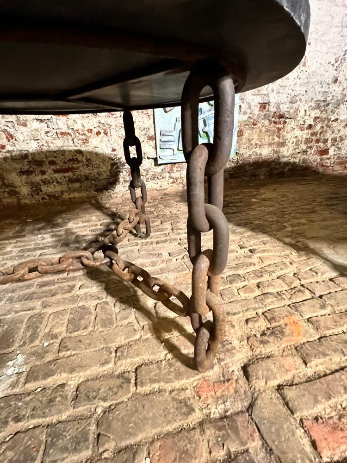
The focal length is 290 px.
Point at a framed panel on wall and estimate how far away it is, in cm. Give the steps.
Location: (174, 131)
Endpoints: (156, 140), (238, 114)
Apparent size = √((238 − 156)² + (140 − 114)²) = 86 px
Real size ≈ 80.0 cm
Depth = focal length × real size ÷ apparent size = 290 × 80.0 ÷ 86 = 269.8 cm
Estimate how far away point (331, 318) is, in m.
1.12
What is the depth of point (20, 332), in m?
1.13
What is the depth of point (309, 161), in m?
3.16
